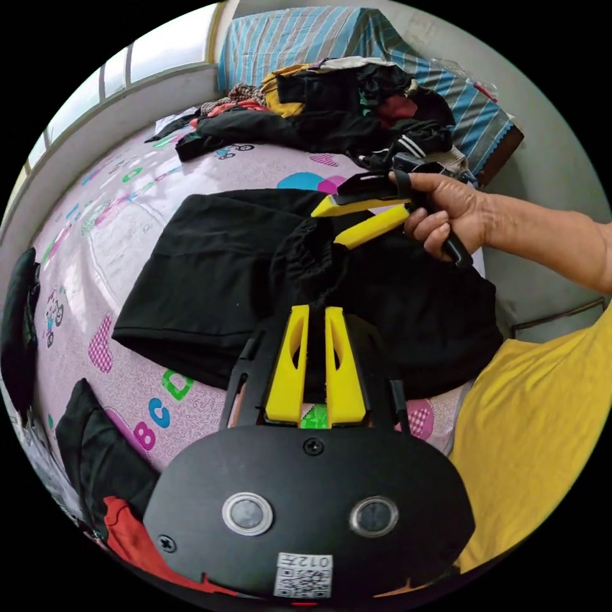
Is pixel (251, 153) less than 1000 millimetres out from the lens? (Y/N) Y
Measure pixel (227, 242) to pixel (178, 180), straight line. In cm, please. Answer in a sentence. The vector from pixel (227, 242) to pixel (178, 180) has a length of 39.0 centimetres.
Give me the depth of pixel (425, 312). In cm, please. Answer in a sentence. Pixel (425, 312) sits 27.4 centimetres from the camera.
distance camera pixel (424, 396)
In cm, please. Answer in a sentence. Along the camera's viewing axis, pixel (424, 396) is 25.2 centimetres out.
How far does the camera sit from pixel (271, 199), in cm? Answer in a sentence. Seen from the camera, pixel (271, 199) lies at a depth of 31.8 centimetres.
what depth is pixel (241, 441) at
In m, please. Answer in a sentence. Pixel (241, 441) appears at a camera distance of 0.047 metres.
